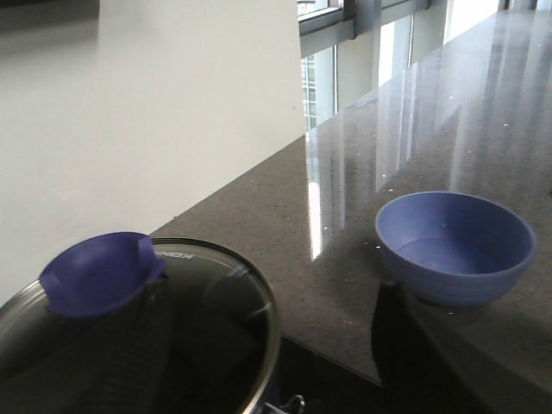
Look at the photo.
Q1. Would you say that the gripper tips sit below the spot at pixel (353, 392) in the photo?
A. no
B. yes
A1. A

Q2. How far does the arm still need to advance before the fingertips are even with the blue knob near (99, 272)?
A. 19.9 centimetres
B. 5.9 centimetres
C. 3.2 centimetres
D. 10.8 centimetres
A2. D

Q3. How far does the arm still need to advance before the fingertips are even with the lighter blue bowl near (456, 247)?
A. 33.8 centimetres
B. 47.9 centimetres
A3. A

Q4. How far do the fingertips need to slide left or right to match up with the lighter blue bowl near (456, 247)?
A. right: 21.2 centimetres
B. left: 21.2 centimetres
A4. A

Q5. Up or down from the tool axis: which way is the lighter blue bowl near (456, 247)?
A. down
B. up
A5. A

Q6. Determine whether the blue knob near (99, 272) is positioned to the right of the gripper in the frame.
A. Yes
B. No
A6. B

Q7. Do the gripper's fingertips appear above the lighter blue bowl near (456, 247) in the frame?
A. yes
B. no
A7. B

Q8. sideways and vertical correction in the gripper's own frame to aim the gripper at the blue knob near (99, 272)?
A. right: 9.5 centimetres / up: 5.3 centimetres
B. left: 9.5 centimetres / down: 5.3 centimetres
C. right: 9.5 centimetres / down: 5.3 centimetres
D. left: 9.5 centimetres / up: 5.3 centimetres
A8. B

